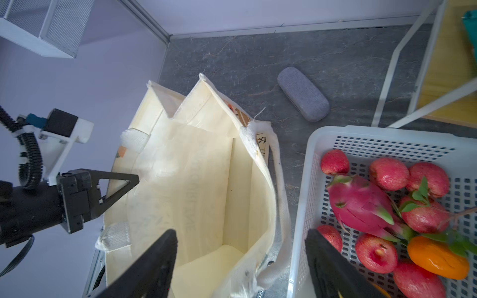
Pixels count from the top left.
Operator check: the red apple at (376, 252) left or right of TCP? Aligning the TCP with the red apple at (376, 252) requires a shift to the right.
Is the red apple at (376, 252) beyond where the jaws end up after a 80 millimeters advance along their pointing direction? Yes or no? yes
